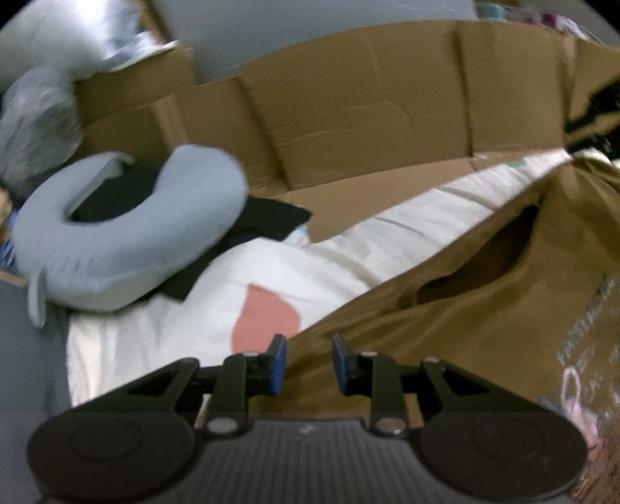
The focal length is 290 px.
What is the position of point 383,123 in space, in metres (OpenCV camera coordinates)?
(0.106, -0.217, 0.357)

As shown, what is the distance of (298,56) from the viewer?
273mm

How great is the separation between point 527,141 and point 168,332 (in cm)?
62.2

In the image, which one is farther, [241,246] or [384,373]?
[241,246]

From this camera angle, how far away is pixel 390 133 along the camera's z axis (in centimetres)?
37.0

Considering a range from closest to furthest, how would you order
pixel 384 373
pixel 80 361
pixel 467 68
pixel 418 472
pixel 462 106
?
1. pixel 418 472
2. pixel 384 373
3. pixel 80 361
4. pixel 467 68
5. pixel 462 106

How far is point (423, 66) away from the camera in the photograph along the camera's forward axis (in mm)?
288

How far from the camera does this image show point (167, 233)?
8.94 inches

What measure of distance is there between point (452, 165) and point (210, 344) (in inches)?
15.45

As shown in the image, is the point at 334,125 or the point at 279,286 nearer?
the point at 279,286

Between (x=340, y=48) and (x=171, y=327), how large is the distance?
36.3 cm

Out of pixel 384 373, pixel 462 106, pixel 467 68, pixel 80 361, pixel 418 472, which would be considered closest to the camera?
pixel 418 472

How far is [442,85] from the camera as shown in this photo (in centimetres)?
30.9

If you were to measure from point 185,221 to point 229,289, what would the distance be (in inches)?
3.06

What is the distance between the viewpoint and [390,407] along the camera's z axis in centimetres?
6.6

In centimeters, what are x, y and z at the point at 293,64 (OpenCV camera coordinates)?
(-2.0, -25.9, 28.0)

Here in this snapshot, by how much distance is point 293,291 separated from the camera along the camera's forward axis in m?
0.245

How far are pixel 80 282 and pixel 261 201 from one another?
24.3cm

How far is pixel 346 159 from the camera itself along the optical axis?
15.66 inches

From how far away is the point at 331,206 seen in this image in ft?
1.252

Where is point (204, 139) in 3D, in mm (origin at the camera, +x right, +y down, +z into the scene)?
(-140, -182, 332)

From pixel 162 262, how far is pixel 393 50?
368 mm

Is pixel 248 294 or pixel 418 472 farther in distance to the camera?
pixel 248 294
